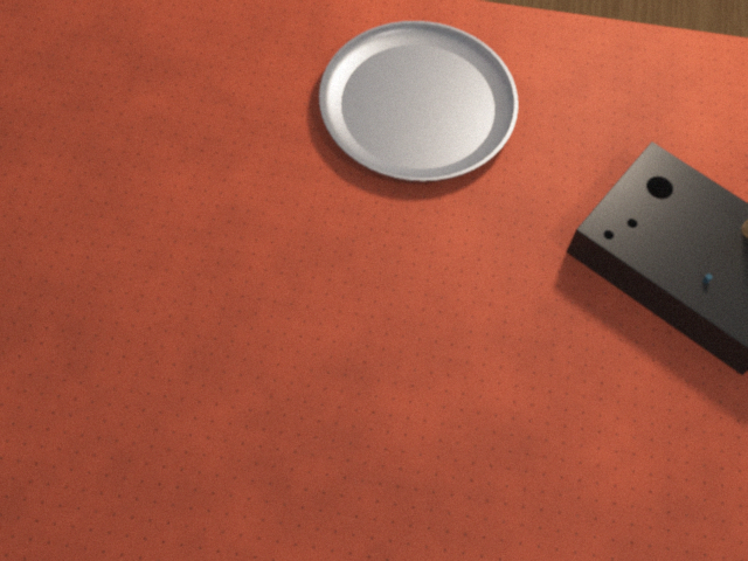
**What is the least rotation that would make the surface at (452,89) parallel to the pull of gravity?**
90 deg

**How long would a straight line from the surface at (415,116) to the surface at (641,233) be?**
206 mm

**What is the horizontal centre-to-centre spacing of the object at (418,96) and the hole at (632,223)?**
201 mm

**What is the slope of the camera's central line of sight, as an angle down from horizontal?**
63 deg

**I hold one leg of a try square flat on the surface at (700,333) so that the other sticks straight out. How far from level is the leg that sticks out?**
0 deg

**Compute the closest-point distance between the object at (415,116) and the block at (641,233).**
91 mm

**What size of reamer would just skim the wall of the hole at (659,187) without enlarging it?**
20 mm

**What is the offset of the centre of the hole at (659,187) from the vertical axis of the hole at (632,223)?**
40 mm

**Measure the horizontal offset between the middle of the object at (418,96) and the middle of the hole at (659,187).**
203 mm

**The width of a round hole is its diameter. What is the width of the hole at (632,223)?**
8 mm

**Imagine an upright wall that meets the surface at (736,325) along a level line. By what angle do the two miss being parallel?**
90 deg

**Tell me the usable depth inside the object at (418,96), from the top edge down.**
10 mm

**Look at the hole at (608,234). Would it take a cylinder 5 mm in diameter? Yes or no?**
yes

